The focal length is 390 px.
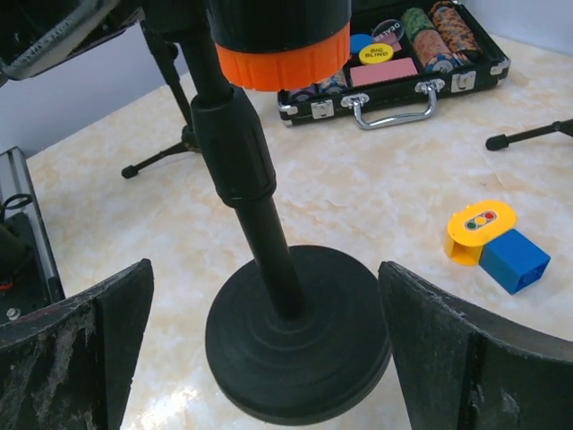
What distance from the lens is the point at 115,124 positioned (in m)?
0.66

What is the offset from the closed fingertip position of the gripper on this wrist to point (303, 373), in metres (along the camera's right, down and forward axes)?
(0.016, 0.052, 0.032)

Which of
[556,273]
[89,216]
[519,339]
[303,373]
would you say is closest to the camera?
[519,339]

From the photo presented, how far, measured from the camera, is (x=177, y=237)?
1.503ft

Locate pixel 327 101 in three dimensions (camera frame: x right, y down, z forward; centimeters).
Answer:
(5.3, -14.9, 51.2)

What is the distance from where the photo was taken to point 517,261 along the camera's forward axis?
0.32m

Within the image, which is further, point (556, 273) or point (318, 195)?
point (318, 195)

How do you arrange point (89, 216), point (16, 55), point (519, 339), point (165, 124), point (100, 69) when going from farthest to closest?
point (100, 69)
point (165, 124)
point (89, 216)
point (16, 55)
point (519, 339)

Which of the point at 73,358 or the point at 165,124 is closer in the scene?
the point at 73,358

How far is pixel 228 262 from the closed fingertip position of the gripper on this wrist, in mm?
278

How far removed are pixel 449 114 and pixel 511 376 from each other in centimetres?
49.1

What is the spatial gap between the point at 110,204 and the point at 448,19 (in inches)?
21.99

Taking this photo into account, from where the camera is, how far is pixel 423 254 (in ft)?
1.24

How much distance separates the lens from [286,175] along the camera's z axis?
489mm

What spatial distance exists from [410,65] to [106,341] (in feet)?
1.82

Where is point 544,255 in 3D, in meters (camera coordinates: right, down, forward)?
(0.210, 0.033, 0.318)

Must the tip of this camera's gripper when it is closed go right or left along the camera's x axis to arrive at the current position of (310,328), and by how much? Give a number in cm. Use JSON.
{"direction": "right", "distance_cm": 2.0}

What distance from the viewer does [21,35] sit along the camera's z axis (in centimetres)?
12.9

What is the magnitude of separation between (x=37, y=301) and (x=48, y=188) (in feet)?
0.73

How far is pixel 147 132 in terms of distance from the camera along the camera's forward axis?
24.57 inches

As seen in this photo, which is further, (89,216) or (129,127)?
(129,127)

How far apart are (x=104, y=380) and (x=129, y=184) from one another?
1.581 feet

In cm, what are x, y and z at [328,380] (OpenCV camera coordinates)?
(1.9, 7.5, 17.6)

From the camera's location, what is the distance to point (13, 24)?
0.13 m

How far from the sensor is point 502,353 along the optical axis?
72 millimetres

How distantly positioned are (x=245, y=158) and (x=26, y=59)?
0.08m

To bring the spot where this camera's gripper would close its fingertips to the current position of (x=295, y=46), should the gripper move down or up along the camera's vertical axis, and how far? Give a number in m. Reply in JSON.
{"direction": "up", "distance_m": 0.056}
